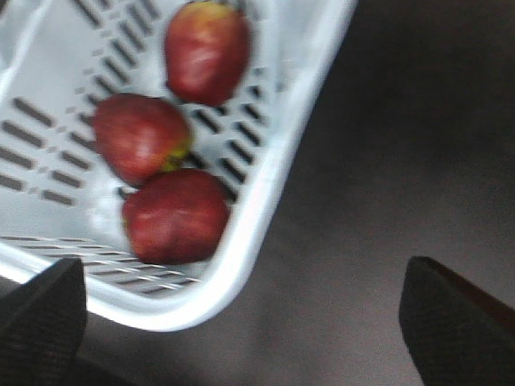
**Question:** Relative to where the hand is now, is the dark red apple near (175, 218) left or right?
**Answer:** Looks like left.

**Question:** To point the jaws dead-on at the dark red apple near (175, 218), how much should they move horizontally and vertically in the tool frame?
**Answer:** Go 1.9 inches to the left and 2.5 inches down.

